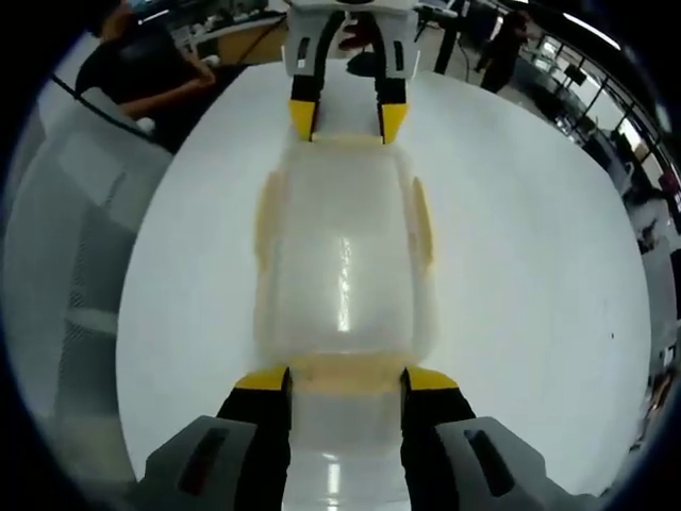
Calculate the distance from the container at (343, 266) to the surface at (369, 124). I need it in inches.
6.3 inches
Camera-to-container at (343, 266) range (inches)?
5.7 inches
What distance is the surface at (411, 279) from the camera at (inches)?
5.6 inches
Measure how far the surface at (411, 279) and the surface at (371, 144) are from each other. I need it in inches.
5.2 inches
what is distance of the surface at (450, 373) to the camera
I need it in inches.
4.8 inches
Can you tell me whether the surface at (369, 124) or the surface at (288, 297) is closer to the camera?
the surface at (288, 297)
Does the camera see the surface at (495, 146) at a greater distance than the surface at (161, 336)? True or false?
true
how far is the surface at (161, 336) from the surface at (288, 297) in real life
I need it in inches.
4.3 inches
